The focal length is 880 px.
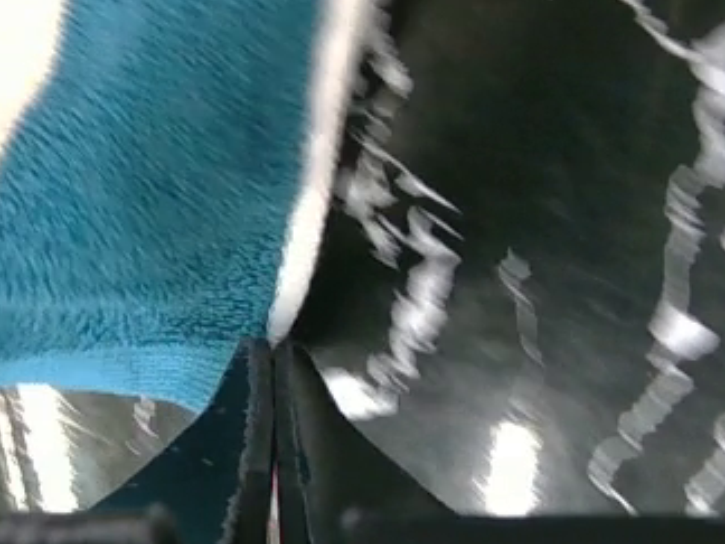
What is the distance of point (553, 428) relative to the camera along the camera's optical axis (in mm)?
152

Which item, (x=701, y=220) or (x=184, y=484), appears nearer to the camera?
(x=184, y=484)

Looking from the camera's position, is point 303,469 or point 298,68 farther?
point 298,68

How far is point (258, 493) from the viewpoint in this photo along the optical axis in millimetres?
87

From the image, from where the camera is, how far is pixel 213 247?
0.144 metres

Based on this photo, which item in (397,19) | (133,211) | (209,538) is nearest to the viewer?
(209,538)

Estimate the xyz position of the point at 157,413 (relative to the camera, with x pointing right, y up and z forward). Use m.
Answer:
(-0.040, -0.028, 0.169)

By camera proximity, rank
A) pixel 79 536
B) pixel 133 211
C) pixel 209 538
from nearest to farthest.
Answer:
pixel 79 536, pixel 209 538, pixel 133 211

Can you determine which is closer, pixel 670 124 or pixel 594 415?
pixel 670 124

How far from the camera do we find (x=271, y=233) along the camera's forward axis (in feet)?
0.462

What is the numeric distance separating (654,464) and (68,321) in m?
0.104

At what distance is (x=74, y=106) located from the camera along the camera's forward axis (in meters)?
0.135

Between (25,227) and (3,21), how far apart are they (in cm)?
3.5

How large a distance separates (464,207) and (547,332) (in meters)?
0.025

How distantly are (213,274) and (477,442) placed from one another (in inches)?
2.15

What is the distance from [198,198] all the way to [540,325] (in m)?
0.058

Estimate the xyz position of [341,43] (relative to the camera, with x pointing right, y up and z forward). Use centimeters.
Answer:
(-0.3, 3.2, 12.3)

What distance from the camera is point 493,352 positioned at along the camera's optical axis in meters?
0.146

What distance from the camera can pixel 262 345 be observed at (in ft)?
0.478

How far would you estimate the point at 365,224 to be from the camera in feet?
0.456

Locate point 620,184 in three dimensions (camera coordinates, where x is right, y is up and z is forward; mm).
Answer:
(36, 12, 128)

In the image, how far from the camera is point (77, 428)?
0.176m
